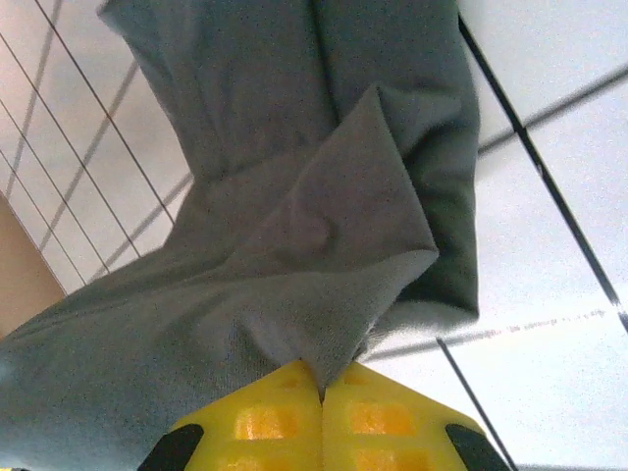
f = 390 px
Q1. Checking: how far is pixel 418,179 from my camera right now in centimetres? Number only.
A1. 18.9

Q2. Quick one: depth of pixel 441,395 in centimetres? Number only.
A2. 27.1

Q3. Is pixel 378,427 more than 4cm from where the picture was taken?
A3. yes

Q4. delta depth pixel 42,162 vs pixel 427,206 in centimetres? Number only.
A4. 31.2

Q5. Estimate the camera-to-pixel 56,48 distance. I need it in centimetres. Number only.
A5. 37.9

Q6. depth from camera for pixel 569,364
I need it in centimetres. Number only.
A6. 21.1

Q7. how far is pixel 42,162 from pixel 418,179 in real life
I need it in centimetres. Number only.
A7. 51.6

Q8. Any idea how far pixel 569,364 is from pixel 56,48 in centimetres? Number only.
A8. 50.1

